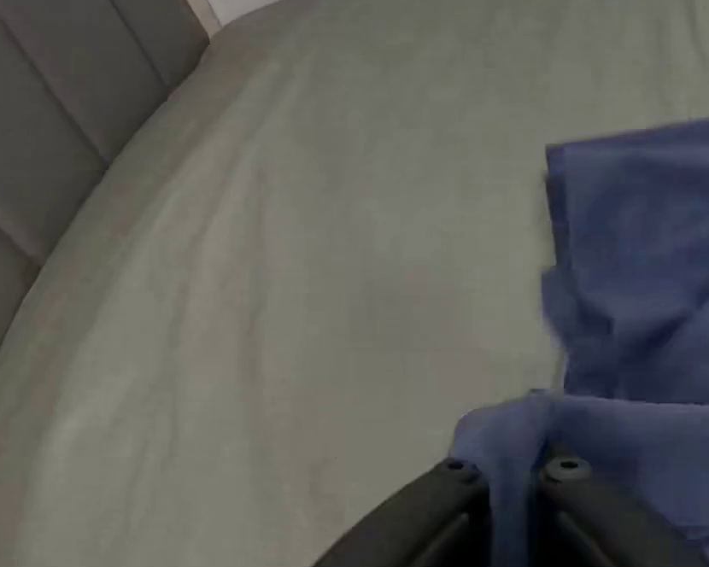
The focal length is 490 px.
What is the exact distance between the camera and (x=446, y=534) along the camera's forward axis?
76mm

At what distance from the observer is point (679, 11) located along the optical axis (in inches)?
10.28

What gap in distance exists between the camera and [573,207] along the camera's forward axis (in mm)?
193

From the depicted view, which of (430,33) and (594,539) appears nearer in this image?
(594,539)

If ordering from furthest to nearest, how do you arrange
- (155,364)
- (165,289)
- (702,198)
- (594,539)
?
(165,289), (155,364), (702,198), (594,539)

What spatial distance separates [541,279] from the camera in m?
0.193

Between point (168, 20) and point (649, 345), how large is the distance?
0.770 metres

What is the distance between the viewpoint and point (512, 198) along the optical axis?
0.746 feet

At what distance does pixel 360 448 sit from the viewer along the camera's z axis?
191 mm

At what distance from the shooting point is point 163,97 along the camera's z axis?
2.142ft

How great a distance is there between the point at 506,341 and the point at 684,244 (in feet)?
0.271

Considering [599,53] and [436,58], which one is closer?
[599,53]

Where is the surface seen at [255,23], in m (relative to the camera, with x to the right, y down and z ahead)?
(-0.170, -0.376, 0.664)

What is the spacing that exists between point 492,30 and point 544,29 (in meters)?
0.046

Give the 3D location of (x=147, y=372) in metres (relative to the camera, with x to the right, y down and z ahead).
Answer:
(-0.128, 0.054, 0.283)

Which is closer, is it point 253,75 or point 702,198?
point 702,198

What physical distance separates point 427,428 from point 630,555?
12.5 cm

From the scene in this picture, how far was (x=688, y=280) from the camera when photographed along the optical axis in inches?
5.95

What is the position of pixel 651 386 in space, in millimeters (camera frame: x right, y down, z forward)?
(98, 38, 141)

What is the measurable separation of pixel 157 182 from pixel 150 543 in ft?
1.081

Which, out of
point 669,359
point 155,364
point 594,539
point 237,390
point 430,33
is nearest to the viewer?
point 594,539

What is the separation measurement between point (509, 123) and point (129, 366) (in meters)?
0.278

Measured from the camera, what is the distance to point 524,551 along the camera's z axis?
0.283 feet
